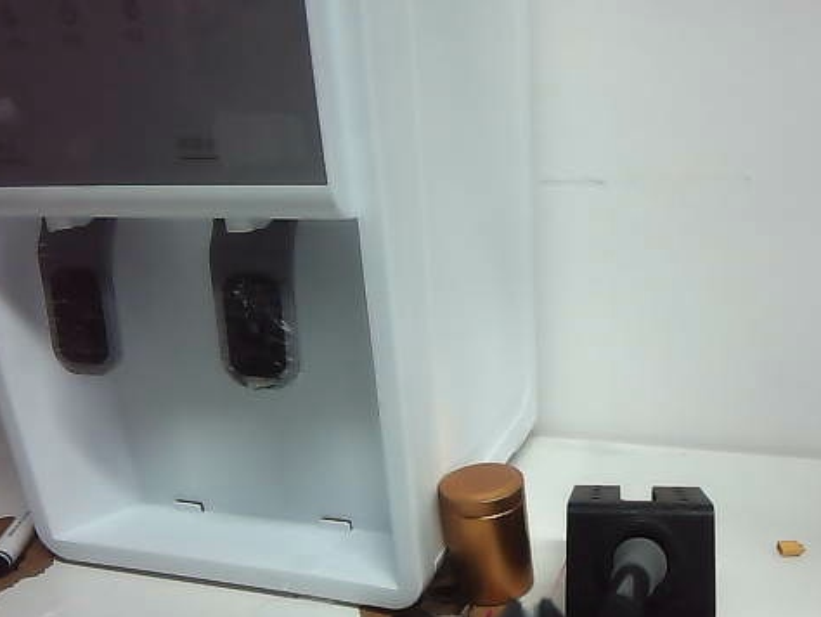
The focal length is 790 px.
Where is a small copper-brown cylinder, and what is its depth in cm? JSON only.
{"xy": [480, 494], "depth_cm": 41.1}
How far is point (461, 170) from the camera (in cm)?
42.1
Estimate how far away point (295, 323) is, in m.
0.38
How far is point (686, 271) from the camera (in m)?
0.56
